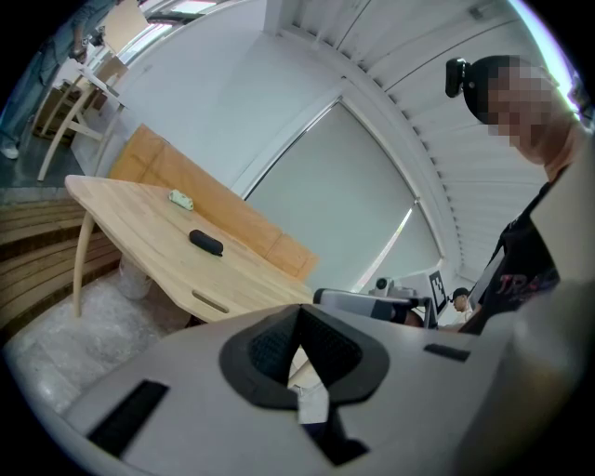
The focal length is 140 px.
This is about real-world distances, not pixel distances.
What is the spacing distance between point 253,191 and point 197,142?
60.1cm

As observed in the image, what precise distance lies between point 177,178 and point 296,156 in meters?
0.995

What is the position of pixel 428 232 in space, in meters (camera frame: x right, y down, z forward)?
(2.251, -0.058, 1.900)

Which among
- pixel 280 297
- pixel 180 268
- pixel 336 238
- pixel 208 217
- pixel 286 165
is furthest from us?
pixel 336 238

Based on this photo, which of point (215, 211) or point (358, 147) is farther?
point (358, 147)

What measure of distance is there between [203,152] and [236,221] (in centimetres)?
60.7

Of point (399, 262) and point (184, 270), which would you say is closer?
point (184, 270)

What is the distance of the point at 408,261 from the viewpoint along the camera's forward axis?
1.847 meters

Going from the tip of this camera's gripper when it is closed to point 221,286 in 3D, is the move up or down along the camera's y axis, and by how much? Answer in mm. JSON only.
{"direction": "down", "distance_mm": 116}

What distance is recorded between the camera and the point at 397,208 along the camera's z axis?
63.56 inches

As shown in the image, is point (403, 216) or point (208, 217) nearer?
point (208, 217)

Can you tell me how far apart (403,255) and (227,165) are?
2420mm

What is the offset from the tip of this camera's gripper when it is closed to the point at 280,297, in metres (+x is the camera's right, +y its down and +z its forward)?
(-0.091, 0.250, 0.542)

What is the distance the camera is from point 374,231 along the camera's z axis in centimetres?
156.3

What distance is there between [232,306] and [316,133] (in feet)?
5.020

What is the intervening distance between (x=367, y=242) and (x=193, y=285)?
166.9 centimetres

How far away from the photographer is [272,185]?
46.71 inches

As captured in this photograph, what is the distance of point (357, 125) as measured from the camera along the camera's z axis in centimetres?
128.8

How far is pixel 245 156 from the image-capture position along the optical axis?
932 mm

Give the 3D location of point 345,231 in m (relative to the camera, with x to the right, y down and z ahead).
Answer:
(0.513, -0.056, 1.451)

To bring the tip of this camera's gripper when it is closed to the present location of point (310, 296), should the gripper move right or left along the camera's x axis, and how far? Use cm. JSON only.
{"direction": "right", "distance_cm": 8.6}

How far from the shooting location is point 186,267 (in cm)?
36.4

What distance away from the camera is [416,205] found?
1719 mm

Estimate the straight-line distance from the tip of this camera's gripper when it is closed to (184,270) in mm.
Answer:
422

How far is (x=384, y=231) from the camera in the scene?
5.280 feet

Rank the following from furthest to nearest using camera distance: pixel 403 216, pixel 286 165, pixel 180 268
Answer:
pixel 403 216 > pixel 286 165 > pixel 180 268

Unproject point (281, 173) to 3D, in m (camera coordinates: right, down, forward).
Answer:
(-0.143, -0.562, 1.185)
